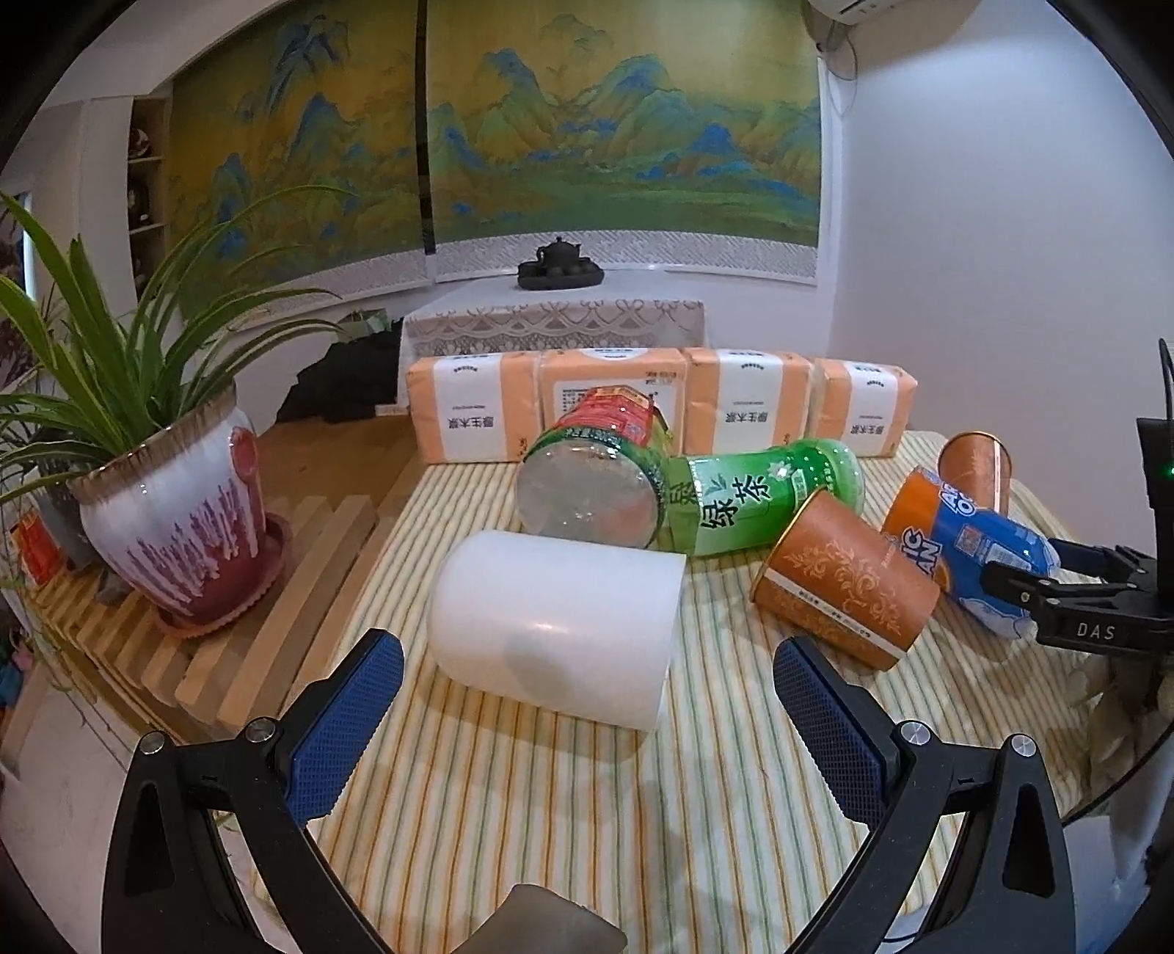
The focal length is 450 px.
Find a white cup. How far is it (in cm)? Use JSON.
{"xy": [569, 627], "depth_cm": 15.1}
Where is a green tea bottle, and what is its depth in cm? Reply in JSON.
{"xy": [731, 501], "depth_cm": 23.7}
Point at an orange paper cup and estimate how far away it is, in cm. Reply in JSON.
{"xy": [833, 577], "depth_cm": 18.3}
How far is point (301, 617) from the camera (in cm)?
26.2
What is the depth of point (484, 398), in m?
0.34
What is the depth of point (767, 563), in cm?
20.1
